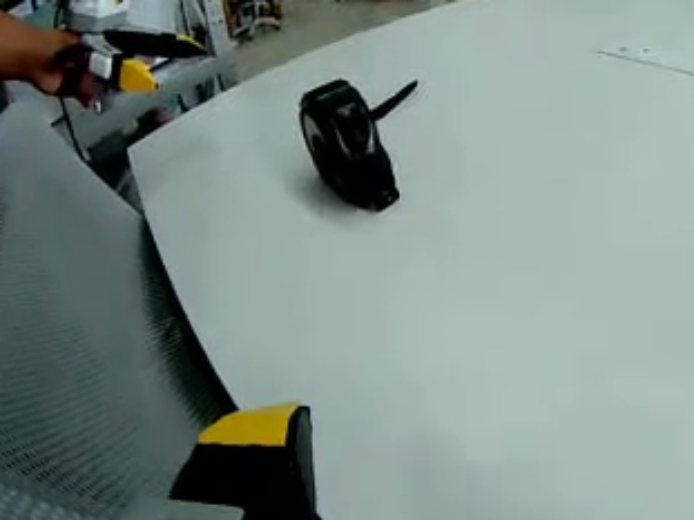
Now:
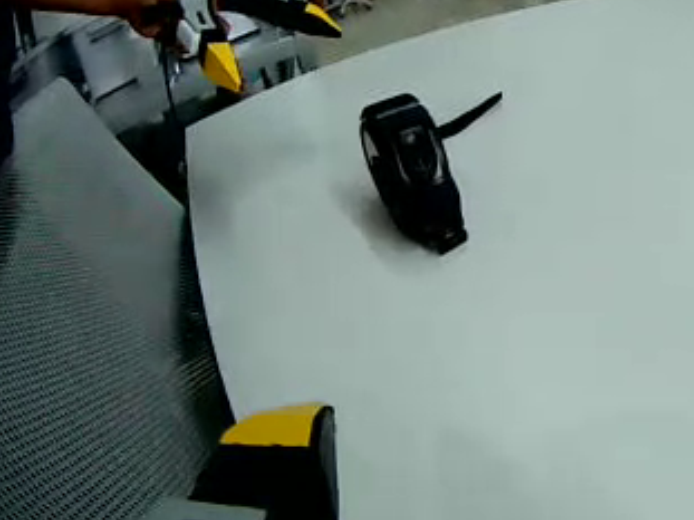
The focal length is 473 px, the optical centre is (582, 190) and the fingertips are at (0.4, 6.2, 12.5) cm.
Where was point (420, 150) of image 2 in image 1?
[356, 123]
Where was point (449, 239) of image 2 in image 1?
[385, 197]
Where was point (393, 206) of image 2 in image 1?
[333, 177]
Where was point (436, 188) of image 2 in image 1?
[371, 157]
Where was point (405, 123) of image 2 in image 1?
[340, 102]
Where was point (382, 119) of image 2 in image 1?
[321, 100]
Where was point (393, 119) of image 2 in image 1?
[330, 100]
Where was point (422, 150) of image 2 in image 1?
[358, 123]
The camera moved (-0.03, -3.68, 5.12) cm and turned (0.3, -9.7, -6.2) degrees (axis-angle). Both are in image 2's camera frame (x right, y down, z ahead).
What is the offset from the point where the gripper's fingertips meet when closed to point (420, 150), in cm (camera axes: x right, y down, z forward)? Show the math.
In image 1: (356, 123)
Lens distortion: too large to triangulate
Depth ≈ 29.3 cm
Right of the camera ≈ -10.5 cm
Down from the camera ≈ -2.6 cm
From the fingertips = (right, down, depth) − fingertips = (-10.5, -2.6, 29.3) − (0.4, 6.2, 12.5) = (-10.9, -8.8, 16.8) cm
Between the fingers? no
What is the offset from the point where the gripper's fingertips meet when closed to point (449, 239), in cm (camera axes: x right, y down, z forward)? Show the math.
In image 1: (385, 197)
Lens distortion: small
Without the rotation = (385, 197) rotated by (-0.3, 9.7, 6.2) degrees = (474, 183)
Parallax in y = 183 − 239 = -56 px
Pixels from centre = 183 − 190 = -7 px
Depth = (focal length × move down − pixels from centre × move ahead) ÷ parallax = (473 × (-3.68) − (-7) × 5.12) ÷ (-56) = (-1740.64 − (-35.84)) ÷ (-56) = -1704.8 ÷ (-56) = 30.4 cm
Right of the camera ≈ -8.8 cm
Down from the camera ≈ 3.2 cm
From the fingertips = (right, down, depth) − fingertips = (-8.8, 3.2, 30.4) − (0.4, 6.2, 12.5) = (-9.2, -3.0, 17.9) cm
Between the fingers? no
